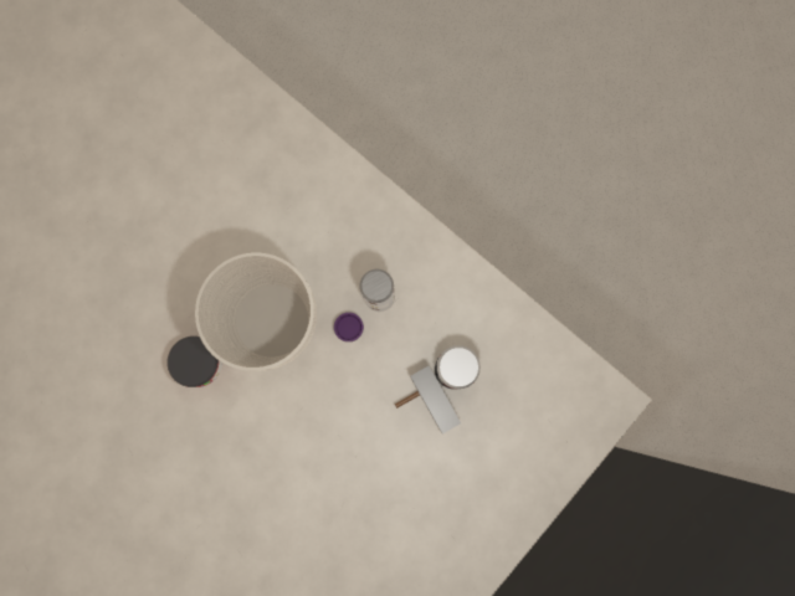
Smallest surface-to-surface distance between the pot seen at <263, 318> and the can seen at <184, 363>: 26 mm
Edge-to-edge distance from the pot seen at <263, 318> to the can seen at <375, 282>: 71 mm
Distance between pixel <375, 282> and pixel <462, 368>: 186 mm
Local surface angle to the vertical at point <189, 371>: 90°
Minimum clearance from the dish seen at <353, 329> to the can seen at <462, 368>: 131 mm
